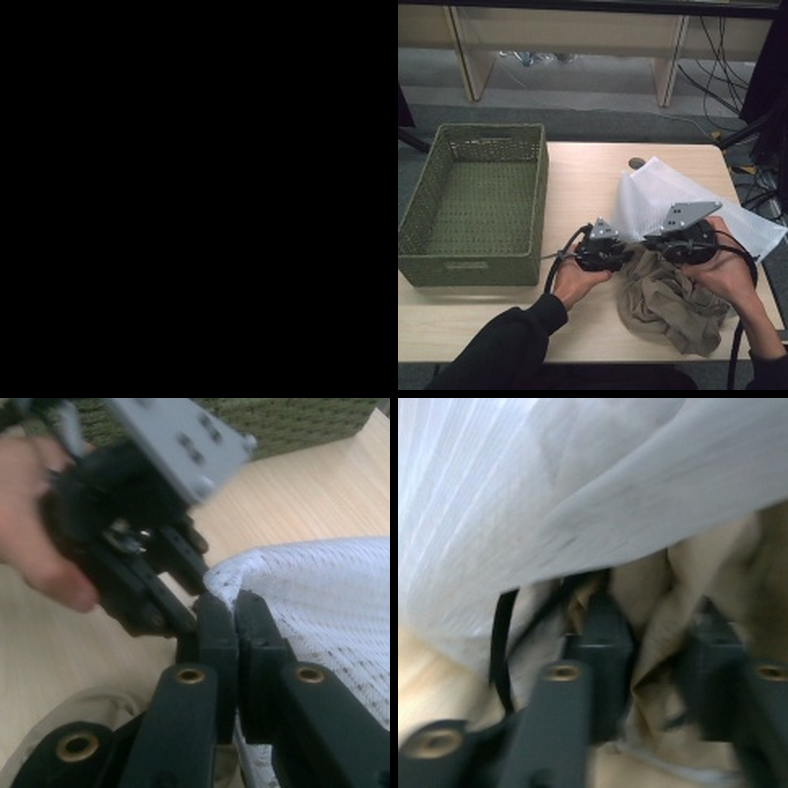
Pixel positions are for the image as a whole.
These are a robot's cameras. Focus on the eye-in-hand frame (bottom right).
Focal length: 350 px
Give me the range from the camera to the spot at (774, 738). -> Approximately 5.3 cm.
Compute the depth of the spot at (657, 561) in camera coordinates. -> Maybe 9.0 cm.
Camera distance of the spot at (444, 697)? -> Estimated at 12.0 cm.
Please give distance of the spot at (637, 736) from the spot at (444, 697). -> Around 6.5 cm, point to point.
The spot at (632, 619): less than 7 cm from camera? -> no
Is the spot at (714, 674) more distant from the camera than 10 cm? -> no
